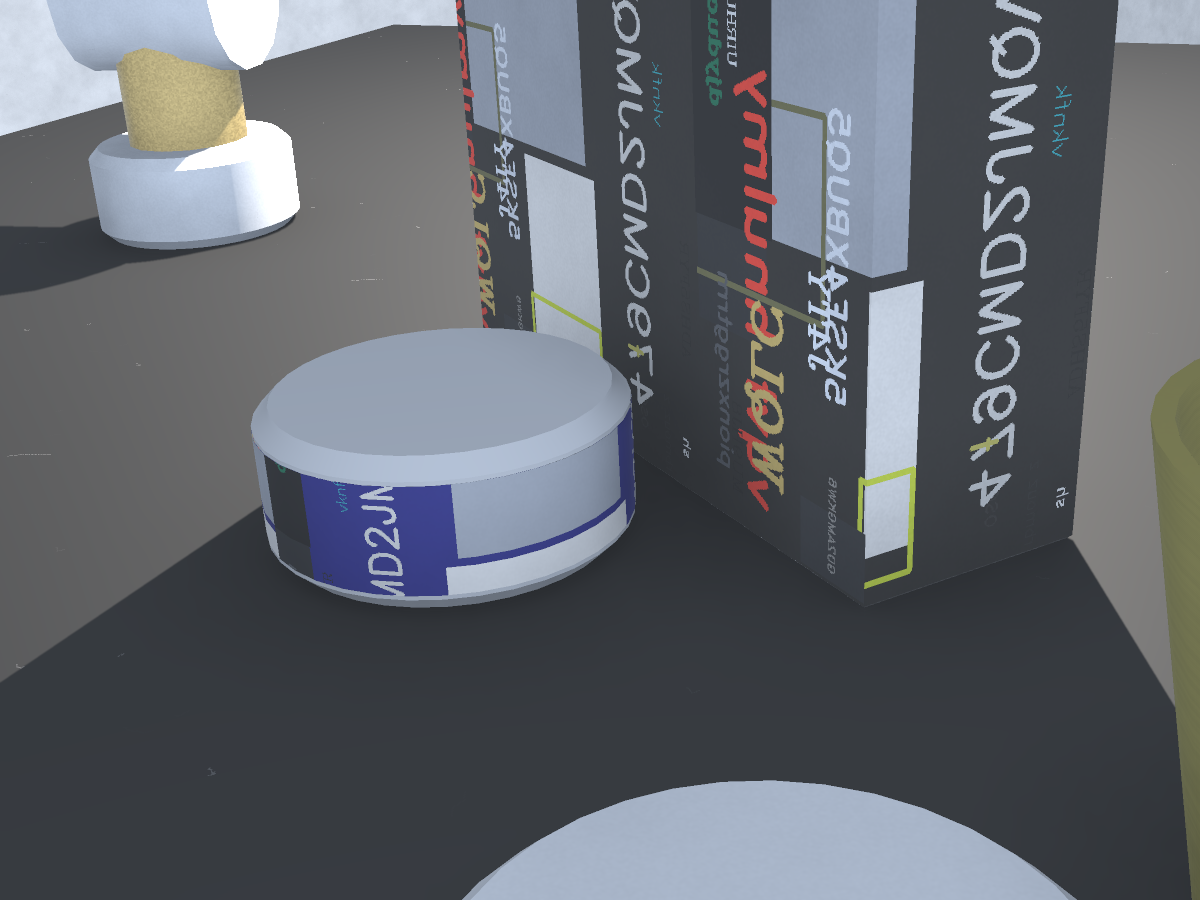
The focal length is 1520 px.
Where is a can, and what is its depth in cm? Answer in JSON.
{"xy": [446, 465], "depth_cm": 30.4}
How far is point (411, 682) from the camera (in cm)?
29.3
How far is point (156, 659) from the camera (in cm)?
30.5
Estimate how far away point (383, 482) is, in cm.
30.4
